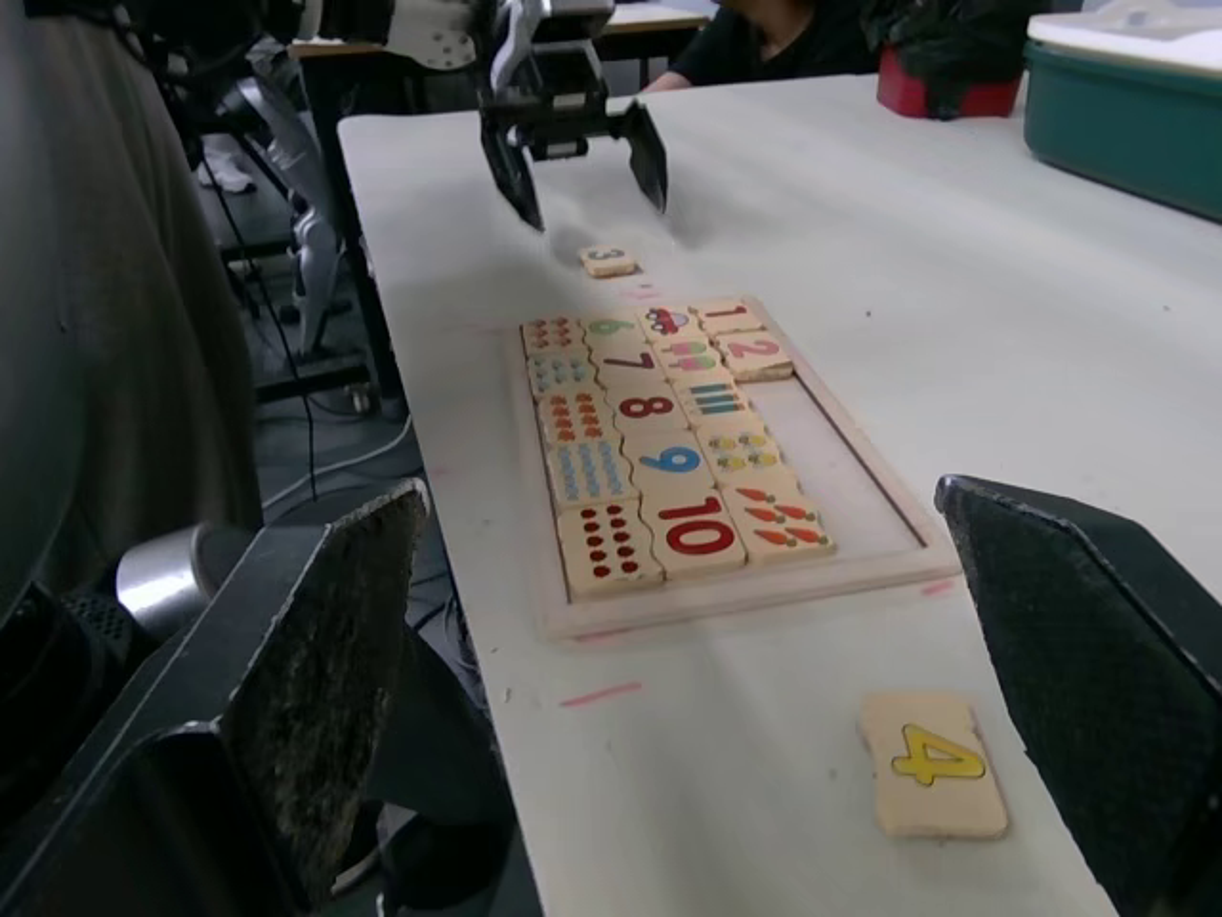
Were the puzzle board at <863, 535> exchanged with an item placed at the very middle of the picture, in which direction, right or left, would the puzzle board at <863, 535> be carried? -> left
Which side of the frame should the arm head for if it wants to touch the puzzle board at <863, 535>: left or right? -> right
